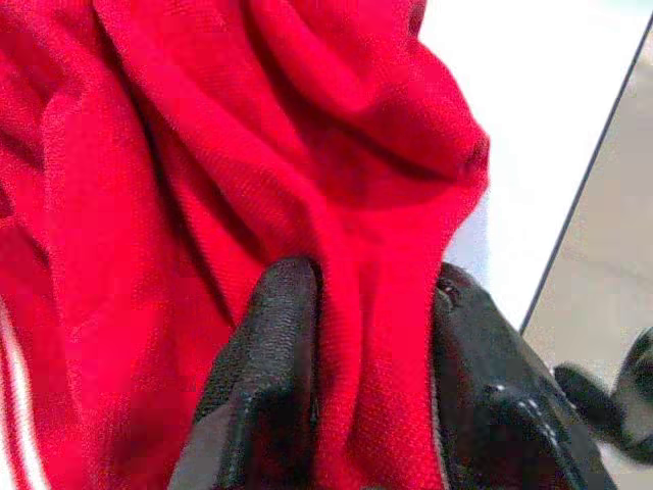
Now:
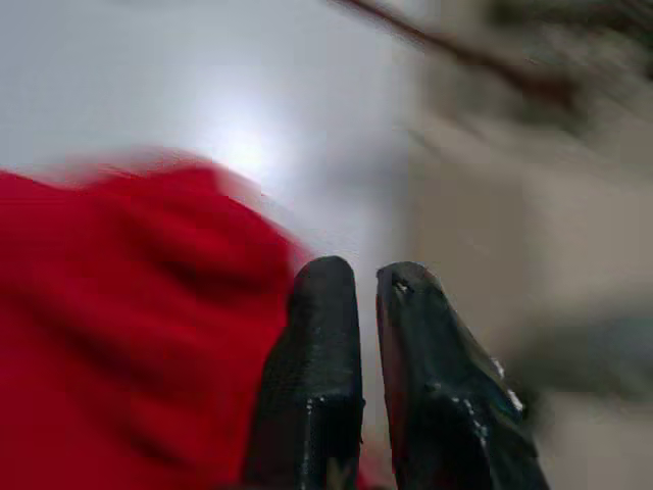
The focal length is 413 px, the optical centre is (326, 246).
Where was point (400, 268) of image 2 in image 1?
on the gripper
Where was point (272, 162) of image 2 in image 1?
out of view
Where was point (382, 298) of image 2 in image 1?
on the gripper
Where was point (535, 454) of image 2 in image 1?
on the gripper
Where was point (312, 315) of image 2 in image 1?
on the gripper
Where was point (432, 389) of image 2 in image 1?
on the gripper
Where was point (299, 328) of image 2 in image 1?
on the gripper
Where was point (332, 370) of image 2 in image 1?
on the gripper
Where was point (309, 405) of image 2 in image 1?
on the gripper
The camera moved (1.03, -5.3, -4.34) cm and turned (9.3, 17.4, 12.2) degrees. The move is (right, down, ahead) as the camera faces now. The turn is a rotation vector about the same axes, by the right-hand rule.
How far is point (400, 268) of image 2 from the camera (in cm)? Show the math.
Same point in image 1: it moves with the camera, so can't triangulate
Estimated depth ≈ 8.5 cm
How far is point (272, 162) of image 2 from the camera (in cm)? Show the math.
Same point in image 1: out of view, so can't triangulate
Estimated depth ≈ 24.8 cm
